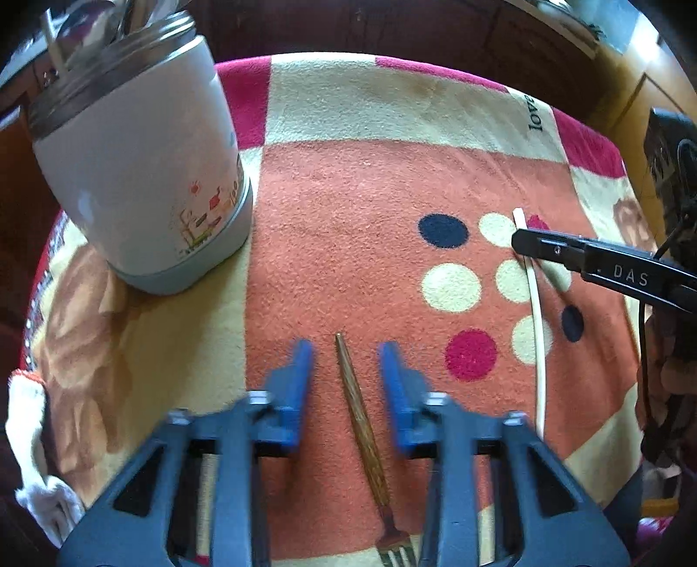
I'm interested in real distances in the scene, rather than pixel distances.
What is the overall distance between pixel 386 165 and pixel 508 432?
18.3 centimetres

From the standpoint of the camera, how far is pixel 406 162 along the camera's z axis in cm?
18.8

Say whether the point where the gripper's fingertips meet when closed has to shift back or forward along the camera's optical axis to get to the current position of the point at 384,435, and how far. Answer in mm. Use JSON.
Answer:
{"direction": "back", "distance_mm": 19}

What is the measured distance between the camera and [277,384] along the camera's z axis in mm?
91

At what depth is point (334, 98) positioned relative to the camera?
0.611 feet

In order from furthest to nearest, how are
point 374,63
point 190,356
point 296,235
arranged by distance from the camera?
point 374,63 > point 296,235 > point 190,356

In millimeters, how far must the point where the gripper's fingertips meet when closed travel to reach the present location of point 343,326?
15

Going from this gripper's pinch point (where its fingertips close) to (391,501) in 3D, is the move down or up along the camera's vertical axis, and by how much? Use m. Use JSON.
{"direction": "down", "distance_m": 0.068}

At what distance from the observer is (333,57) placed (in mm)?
179

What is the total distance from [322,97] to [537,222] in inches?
8.33

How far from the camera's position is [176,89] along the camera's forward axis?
0.061 metres

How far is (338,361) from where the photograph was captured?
0.125m

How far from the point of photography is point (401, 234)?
0.161 metres

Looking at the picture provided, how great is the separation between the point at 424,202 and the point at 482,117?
142 mm

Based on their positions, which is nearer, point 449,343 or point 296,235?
point 449,343

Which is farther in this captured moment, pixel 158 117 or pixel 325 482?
pixel 325 482

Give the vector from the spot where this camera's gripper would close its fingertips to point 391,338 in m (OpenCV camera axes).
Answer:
(0.024, -0.008, 0.002)

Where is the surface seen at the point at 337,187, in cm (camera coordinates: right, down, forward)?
(-0.5, -6.6, 17.2)

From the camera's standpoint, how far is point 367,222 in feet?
0.533

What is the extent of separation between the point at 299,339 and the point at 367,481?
3.06 inches

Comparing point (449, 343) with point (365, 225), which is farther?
point (365, 225)

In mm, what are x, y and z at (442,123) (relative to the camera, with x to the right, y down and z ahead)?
(89, -148, 201)

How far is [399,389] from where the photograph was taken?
91 millimetres

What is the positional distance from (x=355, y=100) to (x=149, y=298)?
215 millimetres

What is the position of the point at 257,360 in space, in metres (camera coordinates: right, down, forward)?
(-0.042, 0.036, 0.122)

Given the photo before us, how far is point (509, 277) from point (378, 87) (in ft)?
0.626

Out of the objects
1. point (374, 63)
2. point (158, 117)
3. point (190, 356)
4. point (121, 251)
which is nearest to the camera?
point (158, 117)
